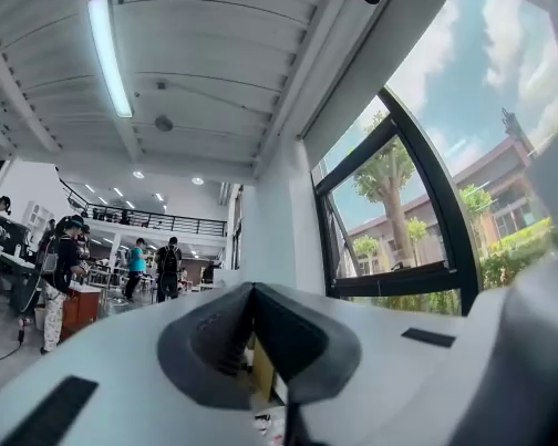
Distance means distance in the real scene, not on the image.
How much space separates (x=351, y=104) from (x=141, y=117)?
2.30 m

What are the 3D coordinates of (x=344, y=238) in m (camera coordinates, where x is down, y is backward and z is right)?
(0.132, -1.369, 0.540)

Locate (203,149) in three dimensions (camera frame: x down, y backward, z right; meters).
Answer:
(-1.065, -2.121, -1.091)

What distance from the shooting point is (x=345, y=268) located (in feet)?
4.31

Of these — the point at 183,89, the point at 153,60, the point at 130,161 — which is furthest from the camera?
the point at 130,161

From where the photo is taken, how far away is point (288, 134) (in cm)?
168.6

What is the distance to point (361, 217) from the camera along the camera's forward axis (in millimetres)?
1208

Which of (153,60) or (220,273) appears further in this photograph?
(220,273)

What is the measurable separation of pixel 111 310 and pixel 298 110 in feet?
13.68

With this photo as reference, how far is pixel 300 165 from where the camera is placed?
61.97 inches

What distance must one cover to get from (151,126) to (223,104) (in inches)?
41.41

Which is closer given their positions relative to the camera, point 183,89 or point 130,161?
point 183,89

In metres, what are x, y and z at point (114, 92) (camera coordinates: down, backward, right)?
(-1.140, -0.764, -1.422)

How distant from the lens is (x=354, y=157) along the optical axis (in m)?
1.10

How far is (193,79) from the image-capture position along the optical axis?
3.720 ft

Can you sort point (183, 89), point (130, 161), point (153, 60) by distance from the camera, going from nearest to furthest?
point (153, 60)
point (183, 89)
point (130, 161)

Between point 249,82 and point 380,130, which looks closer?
point 380,130

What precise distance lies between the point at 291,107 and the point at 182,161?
1798 mm

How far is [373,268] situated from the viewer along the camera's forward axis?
3.549ft

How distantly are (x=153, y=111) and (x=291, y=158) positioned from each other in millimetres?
1738

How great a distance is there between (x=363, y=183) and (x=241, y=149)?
5.699 ft

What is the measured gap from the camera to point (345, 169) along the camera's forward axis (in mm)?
1196

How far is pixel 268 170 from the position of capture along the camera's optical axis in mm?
2074
